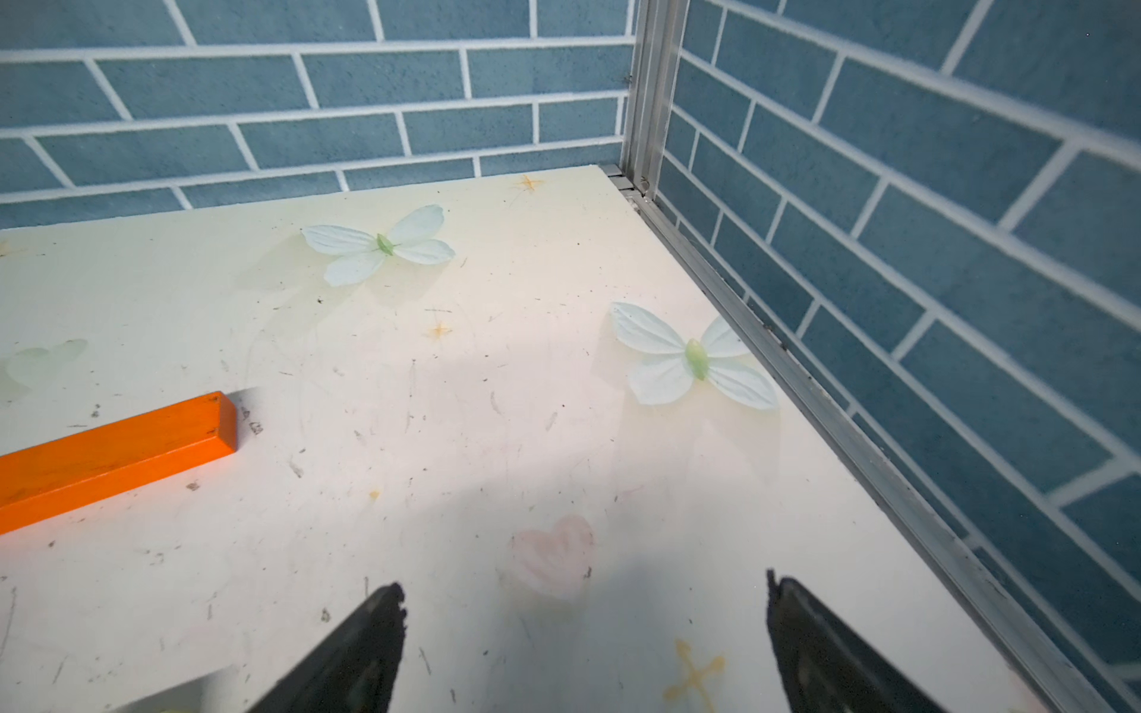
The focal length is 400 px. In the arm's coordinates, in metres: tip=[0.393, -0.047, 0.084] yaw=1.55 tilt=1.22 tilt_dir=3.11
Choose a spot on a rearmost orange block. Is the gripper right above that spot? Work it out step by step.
Rearmost orange block: pixel (117, 457)
Where the gripper would land: (570, 661)
Gap right in the picture ~ -0.197 m
Gap up in the picture ~ 0.062 m
Picture right, in the arm's axes = (cos(yaw), sin(yaw)) = (cos(1.55), sin(1.55)) = (0.021, 1.000)
Picture up, in the arm's axes = (-sin(yaw), cos(yaw)) = (-1.000, 0.021)
Move = gap right * picture right + gap up * picture up = -0.197 * (0.021, 1.000) + 0.062 * (-1.000, 0.021) = (-0.066, -0.196) m
Target = tip + move = (0.393, -0.047) + (-0.066, -0.196) = (0.327, -0.243) m
Distance to move = sqrt((-0.066)**2 + (-0.196)**2) = 0.207 m
Lined up (within 0.02 m)? 0.207 >= 0.02, so no
